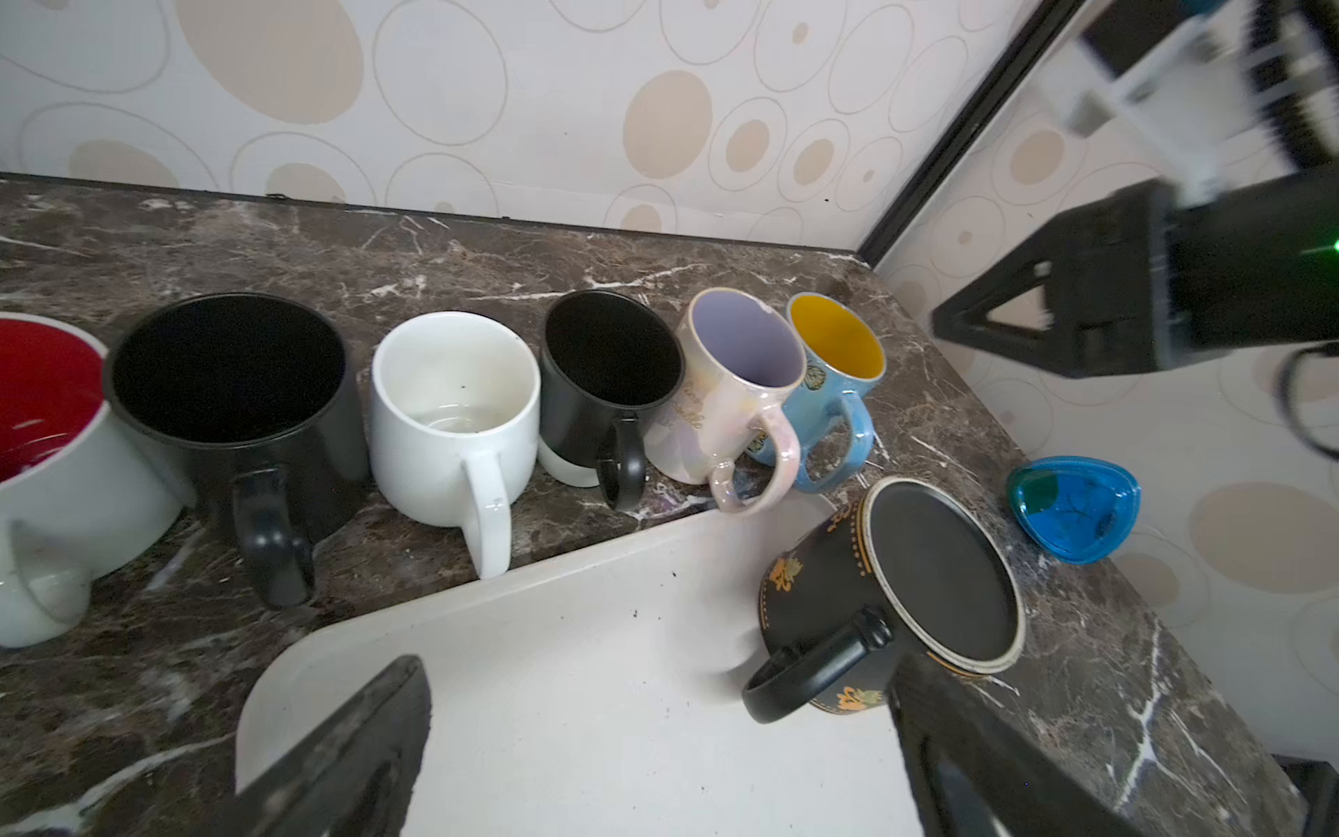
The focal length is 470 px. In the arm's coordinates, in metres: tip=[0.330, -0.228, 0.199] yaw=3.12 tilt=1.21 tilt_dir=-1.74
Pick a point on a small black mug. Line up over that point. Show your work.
Small black mug: at (611, 358)
Spot straight below the gripper: (524, 788)
Gap right in the image: about 0.010 m
Gap up in the image: about 0.224 m
Image right, in the arm's axes = (cos(yaw), sin(yaw)) = (cos(3.12), sin(3.12)) = (-1.000, 0.022)
Image up, in the arm's axes = (-sin(yaw), cos(yaw)) = (-0.022, -1.000)
Move = gap right * image right + gap up * image up = 0.010 * (-1.000, 0.022) + 0.224 * (-0.022, -1.000) = (-0.015, -0.224) m
New position = tip + move = (0.330, -0.228) + (-0.015, -0.224) = (0.315, -0.452) m
Length of the move = sqrt((-0.015)^2 + (-0.224)^2) = 0.225 m
Lined up before moving (within 0.02 m)? 0.225 >= 0.02, so no
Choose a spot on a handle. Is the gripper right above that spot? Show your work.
Handle: at (276, 547)
Spot straight below the gripper: (524, 788)
Gap right in the image: about -0.118 m
Gap up in the image: about 0.063 m
Image right, in the arm's axes = (cos(yaw), sin(yaw)) = (cos(3.12), sin(3.12)) = (-1.000, 0.022)
Image up, in the arm's axes = (-sin(yaw), cos(yaw)) = (-0.022, -1.000)
Move = gap right * image right + gap up * image up = -0.118 * (-1.000, 0.022) + 0.063 * (-0.022, -1.000) = (0.117, -0.066) m
New position = tip + move = (0.330, -0.228) + (0.117, -0.066) = (0.447, -0.294) m
Length of the move = sqrt(0.117^2 + (-0.066)^2) = 0.134 m
Lined up (within 0.02 m)? 0.134 >= 0.02, so no
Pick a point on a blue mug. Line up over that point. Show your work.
Blue mug: at (844, 353)
Spot straight below the gripper: (524, 788)
Gap right in the image: about 0.197 m
Gap up in the image: about 0.268 m
Image right, in the arm's axes = (cos(yaw), sin(yaw)) = (cos(3.12), sin(3.12)) = (-1.000, 0.022)
Image up, in the arm's axes = (-sin(yaw), cos(yaw)) = (-0.022, -1.000)
Move = gap right * image right + gap up * image up = 0.197 * (-1.000, 0.022) + 0.268 * (-0.022, -1.000) = (-0.203, -0.264) m
New position = tip + move = (0.330, -0.228) + (-0.203, -0.264) = (0.127, -0.492) m
Length of the move = sqrt((-0.203)^2 + (-0.264)^2) = 0.333 m
Lined up before moving (within 0.02 m)? 0.333 >= 0.02, so no
